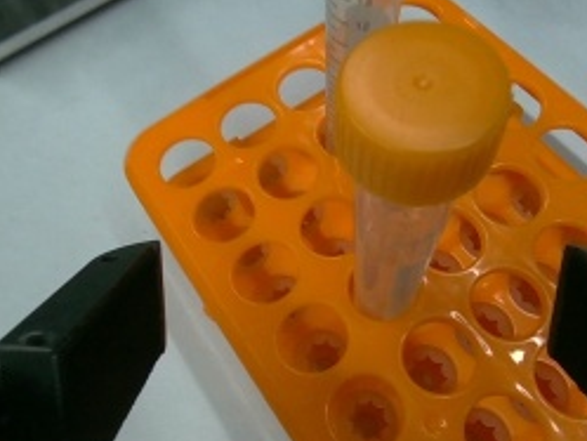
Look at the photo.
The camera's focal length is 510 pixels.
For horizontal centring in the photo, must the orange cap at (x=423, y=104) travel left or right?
left
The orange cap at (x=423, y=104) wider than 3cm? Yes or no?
no
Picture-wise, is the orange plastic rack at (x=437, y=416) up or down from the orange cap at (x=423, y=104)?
down
